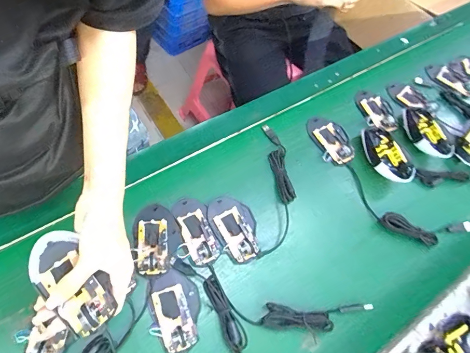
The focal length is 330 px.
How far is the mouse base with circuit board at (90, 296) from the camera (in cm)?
35.3
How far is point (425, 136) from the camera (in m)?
0.64
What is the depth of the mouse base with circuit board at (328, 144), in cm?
64.5
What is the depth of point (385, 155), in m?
0.60
